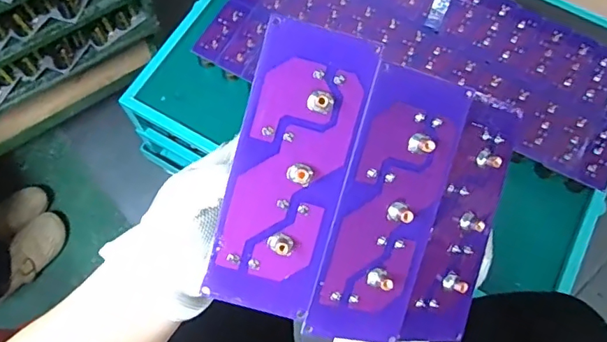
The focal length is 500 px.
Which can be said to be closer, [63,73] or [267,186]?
[267,186]

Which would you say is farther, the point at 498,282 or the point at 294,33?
the point at 498,282

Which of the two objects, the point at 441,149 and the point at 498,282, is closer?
the point at 441,149

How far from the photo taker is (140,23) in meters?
1.16

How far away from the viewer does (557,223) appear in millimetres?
890

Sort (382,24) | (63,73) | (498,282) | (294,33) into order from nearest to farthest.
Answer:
(294,33)
(498,282)
(382,24)
(63,73)

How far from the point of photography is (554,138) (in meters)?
0.90

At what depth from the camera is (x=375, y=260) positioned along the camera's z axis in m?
0.25

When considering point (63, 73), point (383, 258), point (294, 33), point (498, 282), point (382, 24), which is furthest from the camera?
point (63, 73)

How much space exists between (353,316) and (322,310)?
0.059 feet

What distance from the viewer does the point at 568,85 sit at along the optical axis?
934 mm

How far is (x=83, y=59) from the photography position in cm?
112.3

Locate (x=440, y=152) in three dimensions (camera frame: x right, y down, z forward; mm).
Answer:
(68, -9, 252)

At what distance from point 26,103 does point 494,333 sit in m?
1.09

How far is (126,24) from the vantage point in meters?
1.14

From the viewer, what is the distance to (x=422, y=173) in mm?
252

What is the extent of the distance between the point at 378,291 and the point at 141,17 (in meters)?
1.07

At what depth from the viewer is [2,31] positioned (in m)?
0.98

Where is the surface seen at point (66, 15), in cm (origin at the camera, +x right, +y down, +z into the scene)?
(-48.0, -31.5, 100.0)

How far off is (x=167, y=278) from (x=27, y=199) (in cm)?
103.5

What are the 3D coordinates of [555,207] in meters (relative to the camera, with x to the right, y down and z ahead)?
(0.448, 0.065, 0.902)

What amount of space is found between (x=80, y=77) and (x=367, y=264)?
1.14 meters

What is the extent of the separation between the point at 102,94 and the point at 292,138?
1.17 metres
